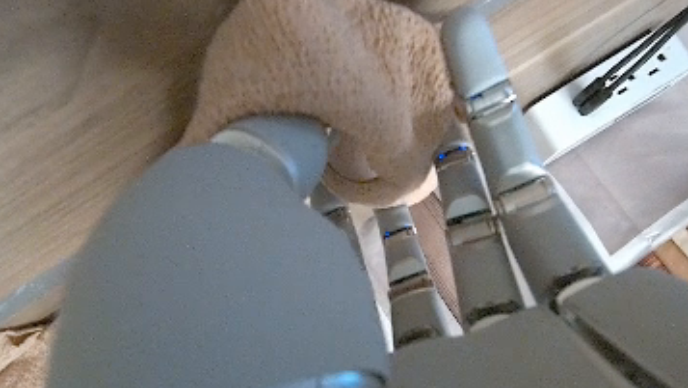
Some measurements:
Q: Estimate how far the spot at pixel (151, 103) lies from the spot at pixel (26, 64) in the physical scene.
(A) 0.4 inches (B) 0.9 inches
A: (B) 0.9 inches
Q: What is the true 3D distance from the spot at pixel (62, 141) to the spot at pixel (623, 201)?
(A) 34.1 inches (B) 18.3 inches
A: (B) 18.3 inches
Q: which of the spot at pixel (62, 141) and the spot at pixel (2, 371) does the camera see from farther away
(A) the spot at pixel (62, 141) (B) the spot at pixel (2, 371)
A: (B) the spot at pixel (2, 371)
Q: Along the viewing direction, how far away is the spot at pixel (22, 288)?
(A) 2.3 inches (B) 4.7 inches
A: (B) 4.7 inches
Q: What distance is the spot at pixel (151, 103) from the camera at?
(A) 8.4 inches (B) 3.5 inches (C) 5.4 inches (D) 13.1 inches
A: (B) 3.5 inches
